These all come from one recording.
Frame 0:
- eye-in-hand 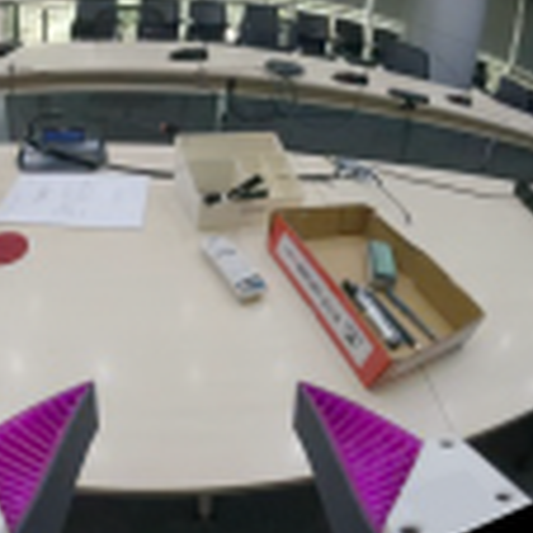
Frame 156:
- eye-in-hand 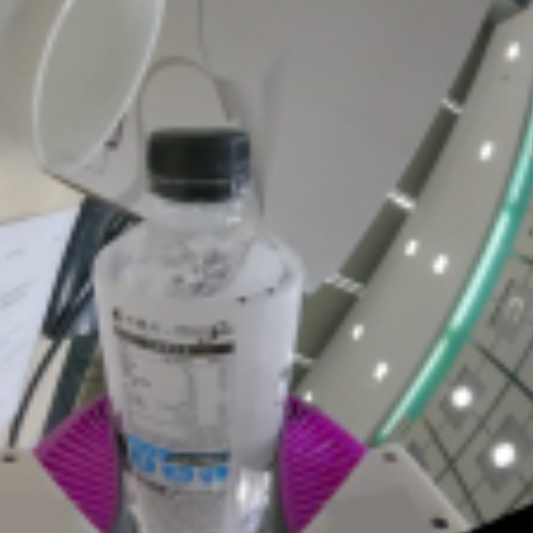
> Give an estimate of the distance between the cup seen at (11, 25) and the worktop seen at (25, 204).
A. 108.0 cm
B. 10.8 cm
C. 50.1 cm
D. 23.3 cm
D.
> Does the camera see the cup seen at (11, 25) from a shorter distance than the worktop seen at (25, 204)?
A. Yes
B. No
A.
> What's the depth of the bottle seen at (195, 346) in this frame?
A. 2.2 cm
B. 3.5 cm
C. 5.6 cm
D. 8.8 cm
D.
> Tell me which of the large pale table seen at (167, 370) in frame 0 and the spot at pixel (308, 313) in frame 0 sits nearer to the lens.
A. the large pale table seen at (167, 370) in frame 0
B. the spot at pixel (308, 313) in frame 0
A.
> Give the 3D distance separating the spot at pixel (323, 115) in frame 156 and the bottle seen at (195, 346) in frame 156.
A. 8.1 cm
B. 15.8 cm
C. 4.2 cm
B.
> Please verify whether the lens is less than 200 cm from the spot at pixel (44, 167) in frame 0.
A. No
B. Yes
B.
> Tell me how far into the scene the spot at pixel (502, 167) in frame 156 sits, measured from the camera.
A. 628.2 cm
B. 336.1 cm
B.
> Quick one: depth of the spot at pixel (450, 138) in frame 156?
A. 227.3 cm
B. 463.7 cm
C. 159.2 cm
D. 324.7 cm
B.
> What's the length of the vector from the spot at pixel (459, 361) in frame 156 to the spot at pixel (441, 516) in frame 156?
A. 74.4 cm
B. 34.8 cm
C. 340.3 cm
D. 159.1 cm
C.
